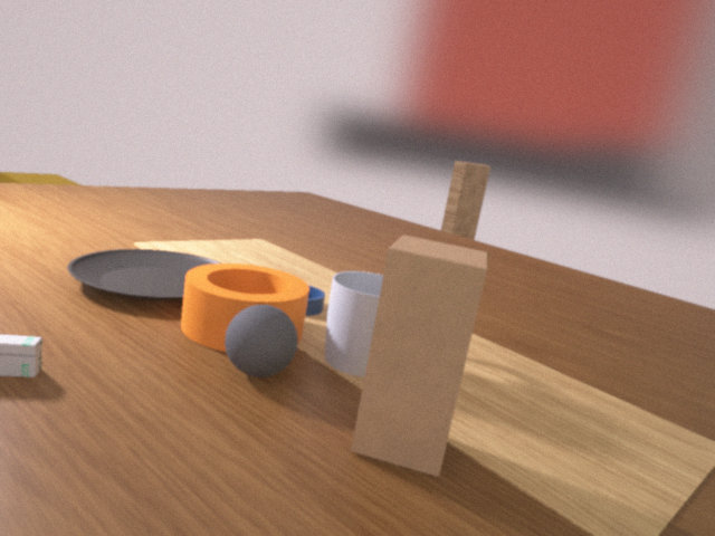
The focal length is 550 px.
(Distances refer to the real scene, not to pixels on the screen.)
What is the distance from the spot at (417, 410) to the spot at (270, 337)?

0.129m

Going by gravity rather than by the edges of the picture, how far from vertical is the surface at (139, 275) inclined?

90°

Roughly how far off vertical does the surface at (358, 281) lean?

0°

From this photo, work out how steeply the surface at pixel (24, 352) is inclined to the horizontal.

90°

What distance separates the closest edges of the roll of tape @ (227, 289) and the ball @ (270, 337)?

0.005m

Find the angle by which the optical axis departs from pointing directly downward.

76°

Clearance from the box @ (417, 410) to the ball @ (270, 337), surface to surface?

0.071m

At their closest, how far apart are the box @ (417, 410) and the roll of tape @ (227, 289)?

0.117m

